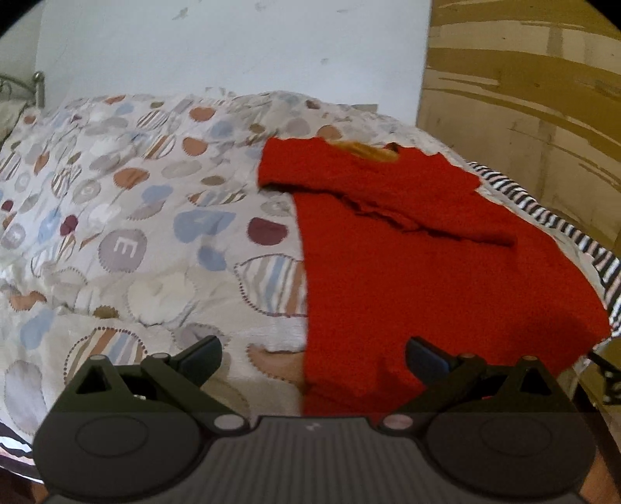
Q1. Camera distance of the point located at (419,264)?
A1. 27.1 centimetres

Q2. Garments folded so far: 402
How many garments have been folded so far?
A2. So far, 402 garments have been folded.

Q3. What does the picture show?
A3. A red garment lies partly folded on a bed with a patterned cover, with a black gripper in the foreground.

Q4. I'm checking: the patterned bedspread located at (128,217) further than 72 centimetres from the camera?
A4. No

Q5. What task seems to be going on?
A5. Folding clothing on a bed

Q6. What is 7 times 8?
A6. It's 56

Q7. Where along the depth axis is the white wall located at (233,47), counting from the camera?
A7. 109.1 centimetres

